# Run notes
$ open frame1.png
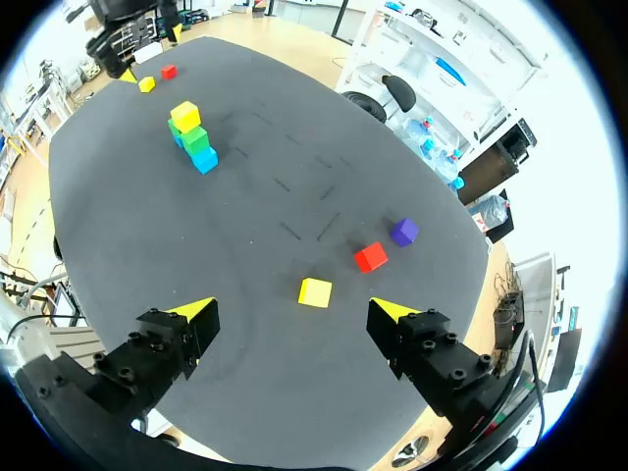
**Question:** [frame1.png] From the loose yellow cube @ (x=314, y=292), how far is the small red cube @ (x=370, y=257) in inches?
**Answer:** 3.5

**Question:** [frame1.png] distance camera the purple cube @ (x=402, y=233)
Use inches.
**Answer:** 11.2

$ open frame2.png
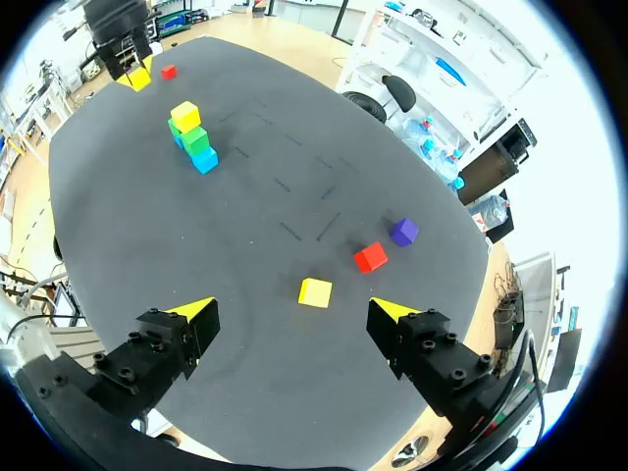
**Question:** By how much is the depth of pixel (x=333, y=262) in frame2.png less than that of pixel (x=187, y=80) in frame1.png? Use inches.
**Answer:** 3.0

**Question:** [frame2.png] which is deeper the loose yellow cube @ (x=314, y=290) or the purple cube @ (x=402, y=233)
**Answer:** purple cube

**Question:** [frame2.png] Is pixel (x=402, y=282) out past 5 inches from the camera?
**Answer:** Yep.

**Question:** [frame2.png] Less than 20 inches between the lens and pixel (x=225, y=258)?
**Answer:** Yep.

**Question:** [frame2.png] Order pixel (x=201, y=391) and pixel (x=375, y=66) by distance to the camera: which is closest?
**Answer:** pixel (x=201, y=391)

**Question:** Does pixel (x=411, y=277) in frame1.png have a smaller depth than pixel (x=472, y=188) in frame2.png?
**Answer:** Yep.

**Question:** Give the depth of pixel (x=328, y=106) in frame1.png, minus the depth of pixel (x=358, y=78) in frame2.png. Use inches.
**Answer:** -31.9

